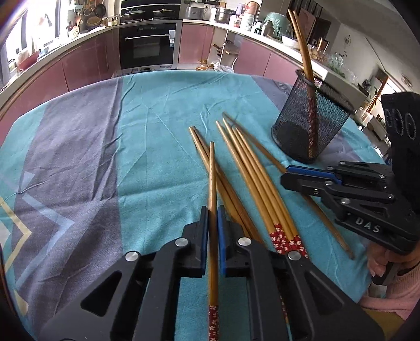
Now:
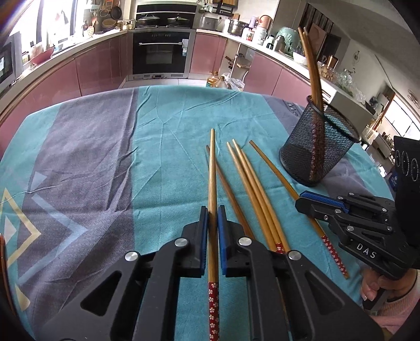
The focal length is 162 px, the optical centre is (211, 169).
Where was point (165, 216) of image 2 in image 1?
[152, 201]
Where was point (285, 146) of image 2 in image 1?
[277, 123]
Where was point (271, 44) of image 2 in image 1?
[259, 29]
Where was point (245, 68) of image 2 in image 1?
[234, 54]
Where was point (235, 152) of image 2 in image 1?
[225, 131]
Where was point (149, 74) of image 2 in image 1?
[137, 68]
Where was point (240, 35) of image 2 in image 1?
[227, 23]
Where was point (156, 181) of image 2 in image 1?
[141, 166]
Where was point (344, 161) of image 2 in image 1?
[340, 139]
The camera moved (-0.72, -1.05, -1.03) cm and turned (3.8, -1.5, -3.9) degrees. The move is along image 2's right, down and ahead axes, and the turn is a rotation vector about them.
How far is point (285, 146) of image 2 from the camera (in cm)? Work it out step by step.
Match in image 1: (277, 123)
Lens distortion: too large to triangulate
Depth ≈ 21.1 cm
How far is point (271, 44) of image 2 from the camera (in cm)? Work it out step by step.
Match in image 1: (259, 29)
Lens distortion: too large to triangulate
Depth ≈ 95.6 cm
